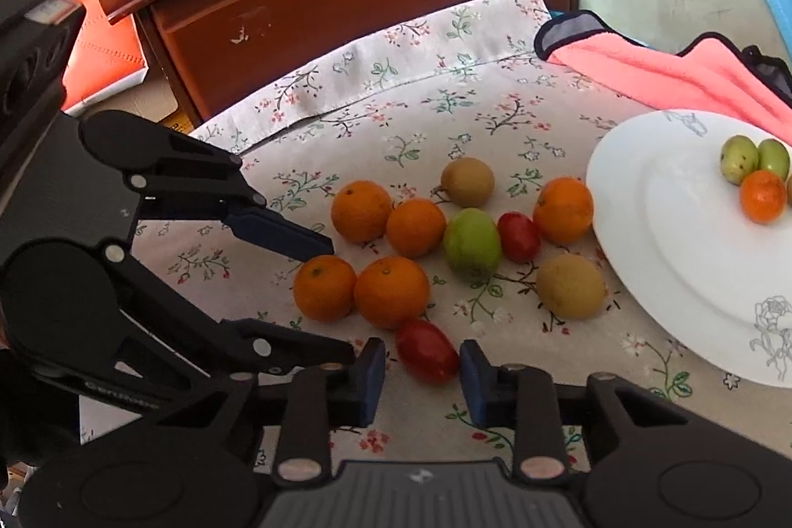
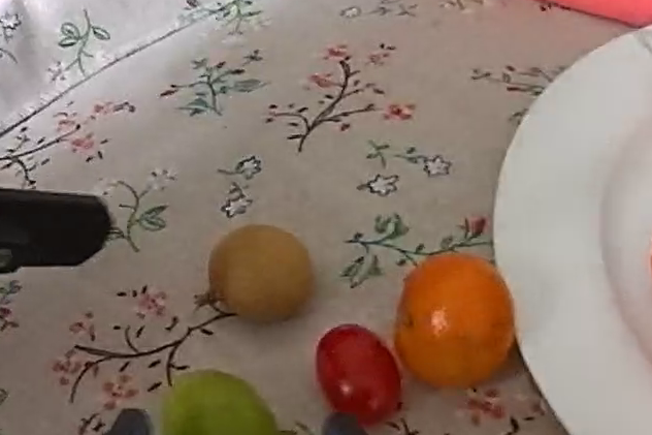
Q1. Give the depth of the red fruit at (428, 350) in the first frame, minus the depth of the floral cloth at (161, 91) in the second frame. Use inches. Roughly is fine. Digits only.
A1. -6

